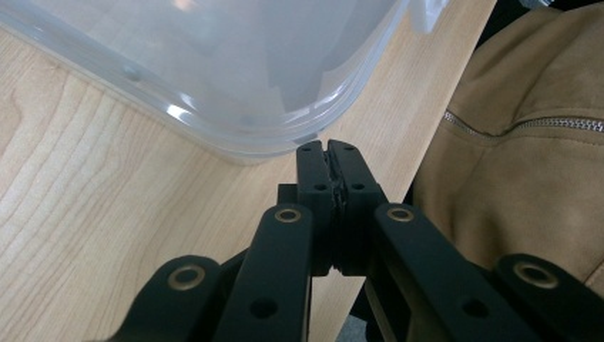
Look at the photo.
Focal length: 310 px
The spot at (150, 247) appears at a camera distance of 197 mm.
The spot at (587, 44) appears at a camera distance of 237 mm.
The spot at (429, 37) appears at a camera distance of 247 mm.
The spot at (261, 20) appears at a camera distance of 220 mm.
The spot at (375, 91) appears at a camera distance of 234 mm.
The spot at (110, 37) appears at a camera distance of 199 mm.
